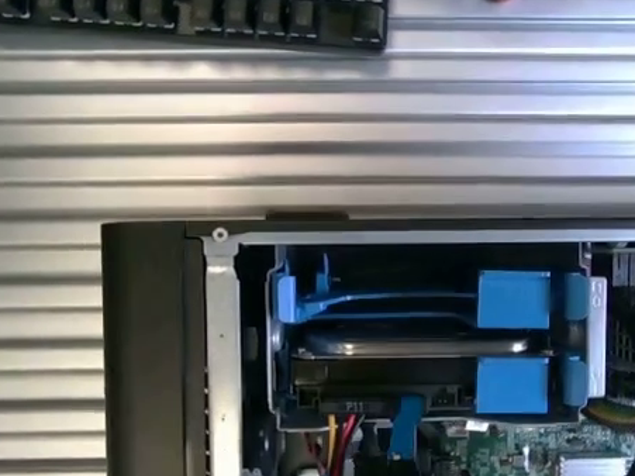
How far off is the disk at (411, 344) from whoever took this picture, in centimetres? Roughly 20.6 cm from the viewpoint.
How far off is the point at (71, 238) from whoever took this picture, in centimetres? Roughly 36.3 cm from the viewpoint.
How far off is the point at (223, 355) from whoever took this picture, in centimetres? Roughly 18.5 cm from the viewpoint.
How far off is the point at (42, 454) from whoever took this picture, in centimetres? Roughly 35.9 cm from the viewpoint.
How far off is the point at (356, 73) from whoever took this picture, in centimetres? Roughly 36.1 cm from the viewpoint.
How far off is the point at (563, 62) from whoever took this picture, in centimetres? Roughly 35.9 cm from the viewpoint.
